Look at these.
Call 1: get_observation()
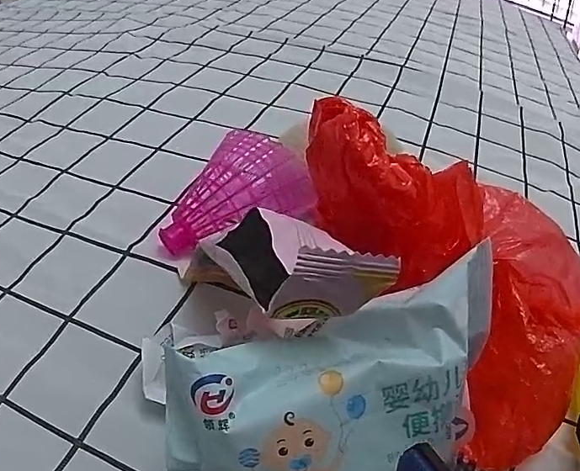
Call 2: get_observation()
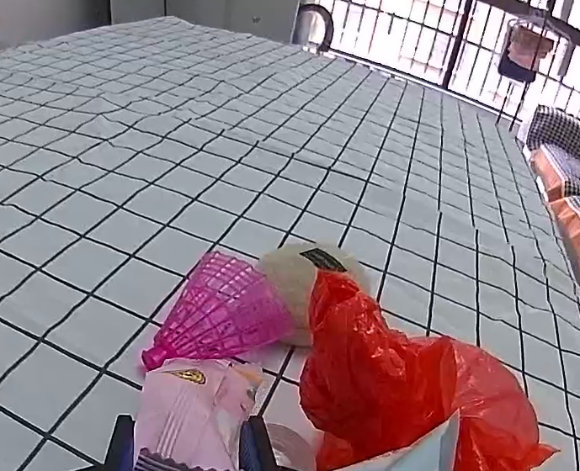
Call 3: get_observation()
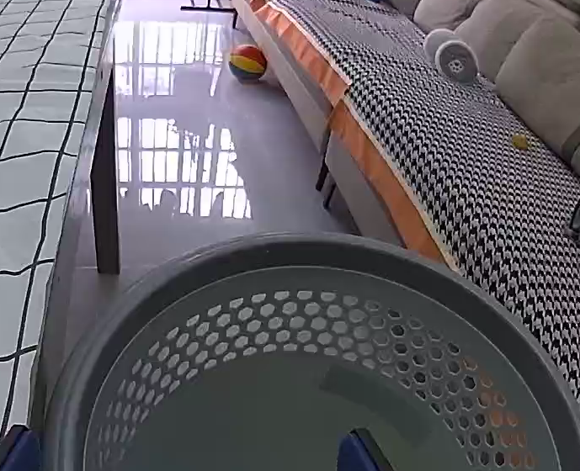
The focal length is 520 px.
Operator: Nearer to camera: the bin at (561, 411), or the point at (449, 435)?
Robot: bin at (561, 411)
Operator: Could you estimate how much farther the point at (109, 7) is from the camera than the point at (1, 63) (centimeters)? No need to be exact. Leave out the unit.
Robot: 15
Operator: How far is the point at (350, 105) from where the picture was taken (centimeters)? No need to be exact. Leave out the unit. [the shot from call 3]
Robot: 121
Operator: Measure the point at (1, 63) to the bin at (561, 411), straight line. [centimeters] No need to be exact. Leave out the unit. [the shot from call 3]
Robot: 47
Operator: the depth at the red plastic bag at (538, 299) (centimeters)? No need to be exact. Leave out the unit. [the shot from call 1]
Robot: 17
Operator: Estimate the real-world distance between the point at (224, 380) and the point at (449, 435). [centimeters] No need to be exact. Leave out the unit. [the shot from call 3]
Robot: 16
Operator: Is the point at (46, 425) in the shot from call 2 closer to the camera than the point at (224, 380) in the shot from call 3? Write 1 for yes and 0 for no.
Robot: 1
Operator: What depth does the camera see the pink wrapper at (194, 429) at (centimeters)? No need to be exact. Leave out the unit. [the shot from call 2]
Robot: 11
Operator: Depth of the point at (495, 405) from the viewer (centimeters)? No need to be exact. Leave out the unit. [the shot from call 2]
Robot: 20
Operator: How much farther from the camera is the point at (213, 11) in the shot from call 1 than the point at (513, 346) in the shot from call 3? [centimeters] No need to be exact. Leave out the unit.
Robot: 31
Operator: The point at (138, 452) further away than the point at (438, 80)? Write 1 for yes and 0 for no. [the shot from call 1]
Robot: 0
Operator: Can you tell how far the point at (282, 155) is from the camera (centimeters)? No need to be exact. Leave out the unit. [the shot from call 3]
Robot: 180
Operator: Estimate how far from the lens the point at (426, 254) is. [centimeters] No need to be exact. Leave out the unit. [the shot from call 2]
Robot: 42
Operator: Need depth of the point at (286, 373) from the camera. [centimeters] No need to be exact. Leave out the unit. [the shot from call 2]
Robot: 27
